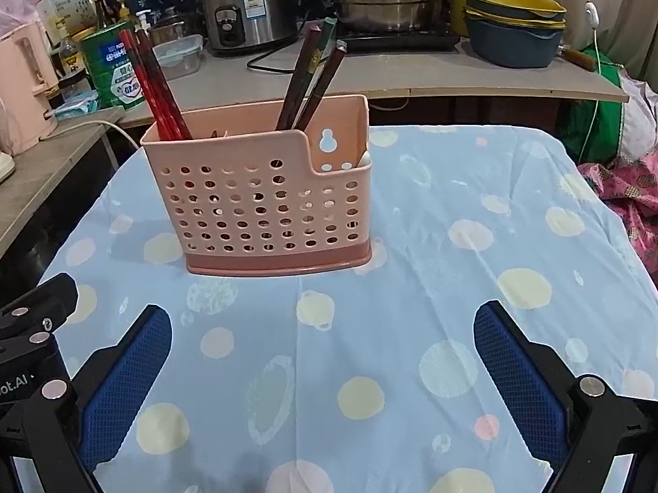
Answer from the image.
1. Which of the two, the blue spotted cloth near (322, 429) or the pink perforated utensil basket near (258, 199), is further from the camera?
I think the pink perforated utensil basket.
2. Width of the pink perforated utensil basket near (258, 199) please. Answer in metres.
Roughly 0.177 metres.
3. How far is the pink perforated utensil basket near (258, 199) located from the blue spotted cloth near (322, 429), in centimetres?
Straight line: 18.4 centimetres.
